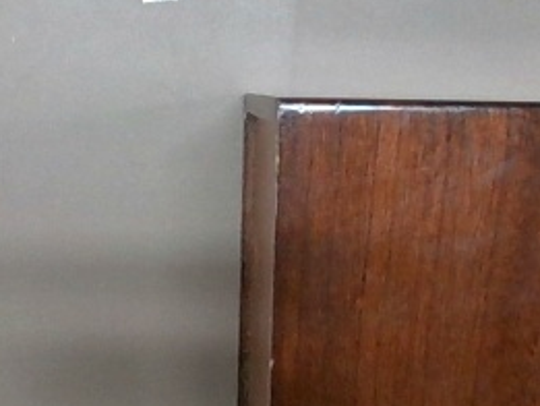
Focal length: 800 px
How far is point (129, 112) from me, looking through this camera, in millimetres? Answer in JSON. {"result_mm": 534}
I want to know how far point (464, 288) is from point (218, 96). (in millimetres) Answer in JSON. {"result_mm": 243}
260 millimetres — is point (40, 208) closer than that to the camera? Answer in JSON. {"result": false}
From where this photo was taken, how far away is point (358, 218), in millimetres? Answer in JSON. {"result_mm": 345}
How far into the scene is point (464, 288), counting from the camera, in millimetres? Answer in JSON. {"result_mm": 354}
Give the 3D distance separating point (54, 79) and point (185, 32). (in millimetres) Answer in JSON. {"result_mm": 94}
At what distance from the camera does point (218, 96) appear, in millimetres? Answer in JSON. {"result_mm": 539}
